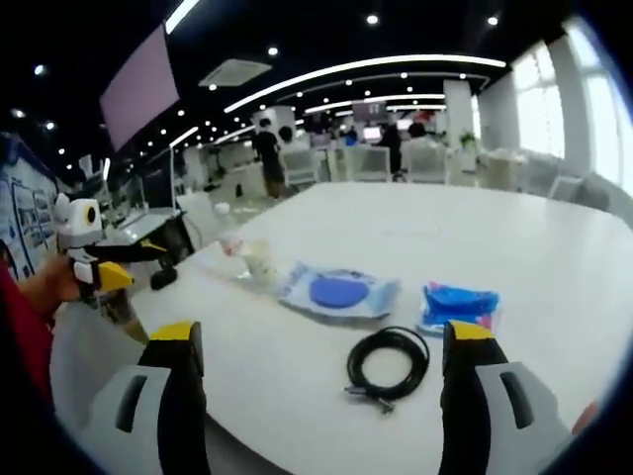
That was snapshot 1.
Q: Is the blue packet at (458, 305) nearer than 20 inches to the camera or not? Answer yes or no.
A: Yes
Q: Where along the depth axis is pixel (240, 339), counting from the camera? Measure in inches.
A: 11.7
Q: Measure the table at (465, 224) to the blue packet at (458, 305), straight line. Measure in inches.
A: 15.4
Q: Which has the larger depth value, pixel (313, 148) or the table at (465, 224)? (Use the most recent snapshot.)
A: pixel (313, 148)
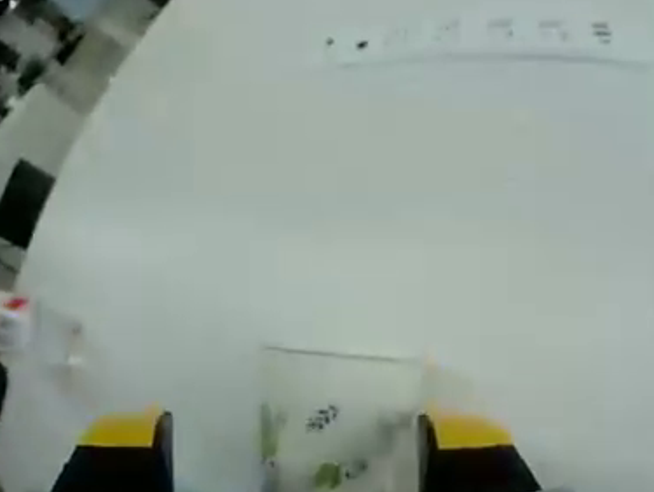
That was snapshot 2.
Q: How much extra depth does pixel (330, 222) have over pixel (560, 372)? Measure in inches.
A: 3.3
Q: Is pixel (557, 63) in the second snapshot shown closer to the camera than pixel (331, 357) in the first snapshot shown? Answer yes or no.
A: Yes
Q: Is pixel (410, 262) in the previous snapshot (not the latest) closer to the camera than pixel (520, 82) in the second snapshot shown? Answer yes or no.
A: No
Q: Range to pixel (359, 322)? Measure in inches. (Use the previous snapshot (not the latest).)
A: 12.1
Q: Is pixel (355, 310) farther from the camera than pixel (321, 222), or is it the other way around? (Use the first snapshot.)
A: pixel (321, 222)
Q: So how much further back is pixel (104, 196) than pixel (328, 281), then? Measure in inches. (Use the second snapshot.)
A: 6.5
